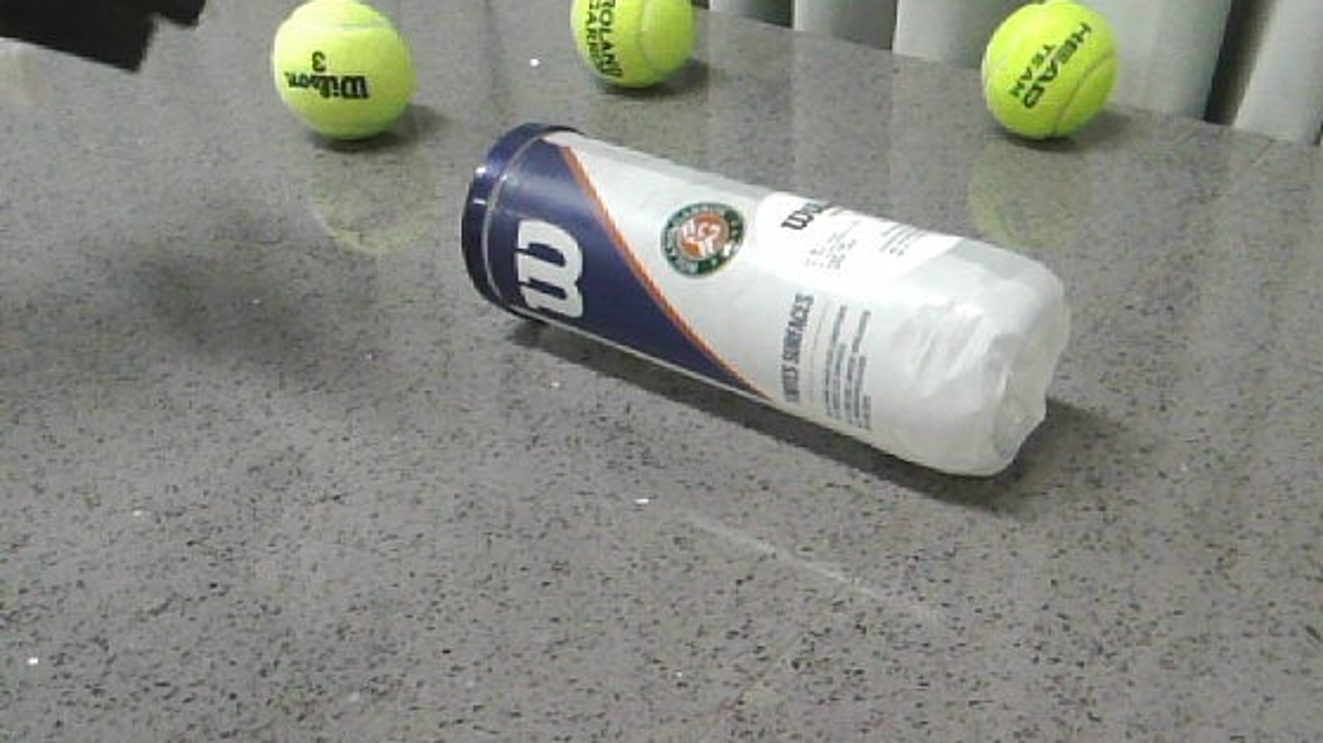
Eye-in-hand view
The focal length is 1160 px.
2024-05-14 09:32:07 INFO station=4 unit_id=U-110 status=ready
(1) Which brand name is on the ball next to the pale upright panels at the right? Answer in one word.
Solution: HEAD
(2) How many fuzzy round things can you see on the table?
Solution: Three tennis balls
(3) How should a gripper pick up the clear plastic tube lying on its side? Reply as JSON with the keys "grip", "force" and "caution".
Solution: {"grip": "across the middle of the tube, from above", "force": "gentle", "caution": "it is round and may roll, and the thin plastic can dent"}
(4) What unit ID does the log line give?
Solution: The log line gives the unit ID as U-110.
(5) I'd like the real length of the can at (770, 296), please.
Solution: around 22.2 cm
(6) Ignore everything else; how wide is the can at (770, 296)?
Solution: around 7.0 cm
